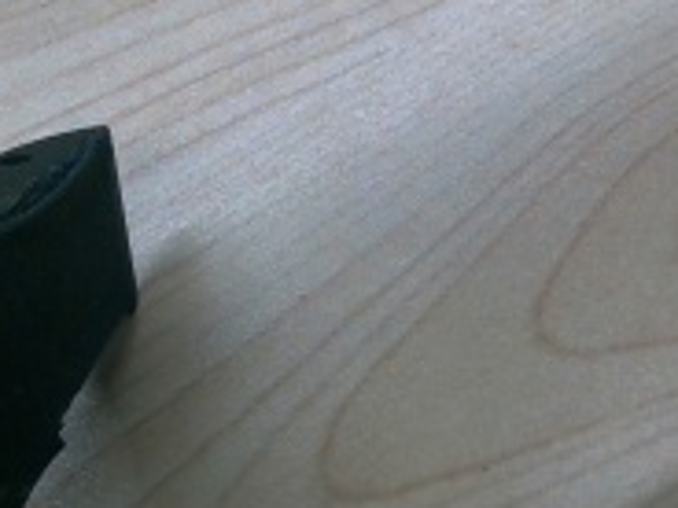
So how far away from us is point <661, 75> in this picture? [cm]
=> It's about 10 cm away.
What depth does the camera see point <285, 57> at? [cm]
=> About 11 cm from the camera.
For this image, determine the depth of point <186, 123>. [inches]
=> Roughly 4 in from the viewpoint.
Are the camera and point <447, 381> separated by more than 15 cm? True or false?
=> false
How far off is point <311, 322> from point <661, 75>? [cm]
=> It comes to 6 cm.
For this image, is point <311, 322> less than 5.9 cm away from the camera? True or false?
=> false
